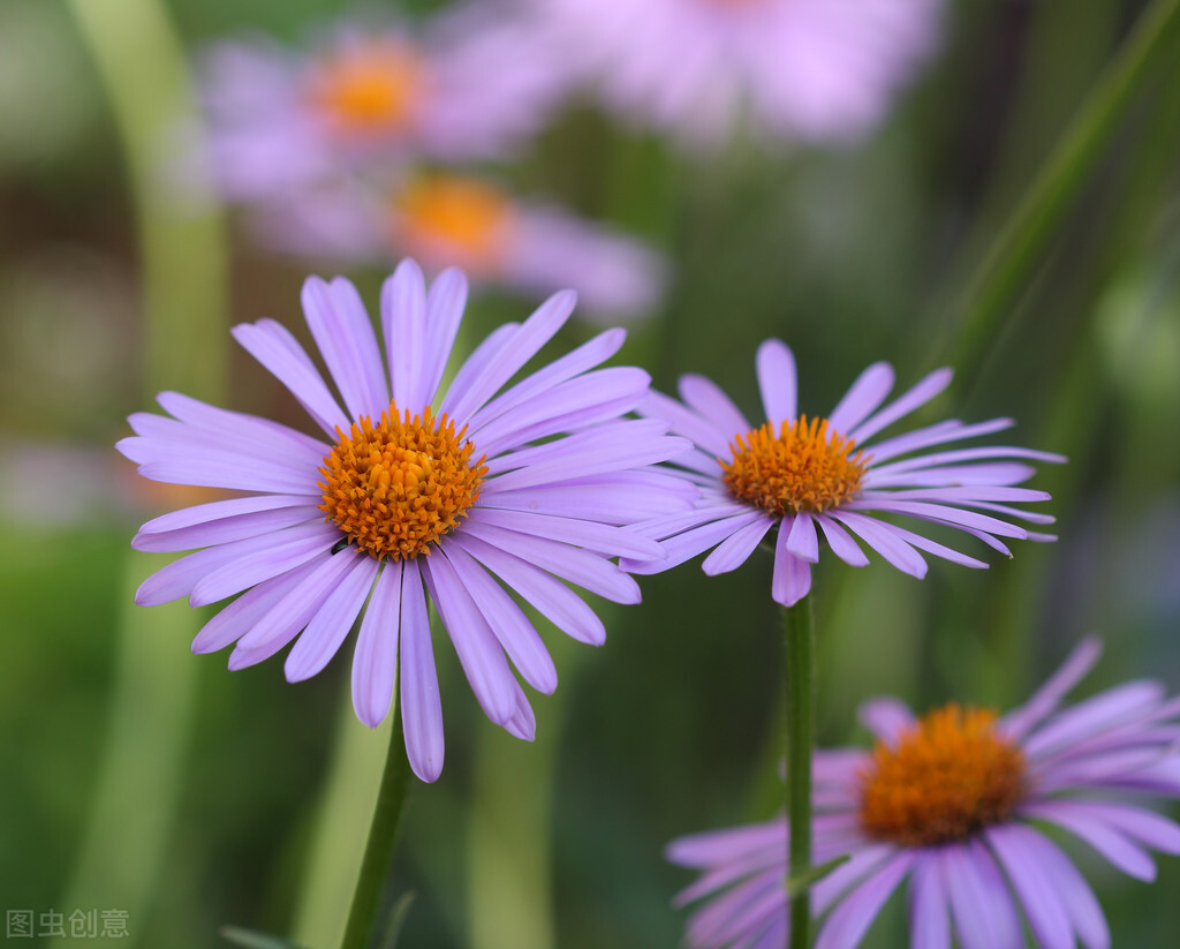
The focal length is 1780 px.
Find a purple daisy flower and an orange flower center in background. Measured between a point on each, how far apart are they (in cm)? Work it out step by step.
Purple daisy flower: pixel (410, 501), depth ≈ 14.4 cm
Orange flower center in background: pixel (942, 780), depth ≈ 15.7 cm
Gap across the image ≈ 5.2 cm
Depth gap = 15.7 - 14.4 = 1.3 cm
Distance = √(gap across the image² + depth gap²) = √(5.2² + 1.3²) = 5.4 cm
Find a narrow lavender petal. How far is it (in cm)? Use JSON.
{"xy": [420, 680], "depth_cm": 13.1}
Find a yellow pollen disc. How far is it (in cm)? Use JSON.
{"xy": [399, 483], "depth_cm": 14.3}
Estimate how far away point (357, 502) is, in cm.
14.6
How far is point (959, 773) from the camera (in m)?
0.158
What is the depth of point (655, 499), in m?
0.135
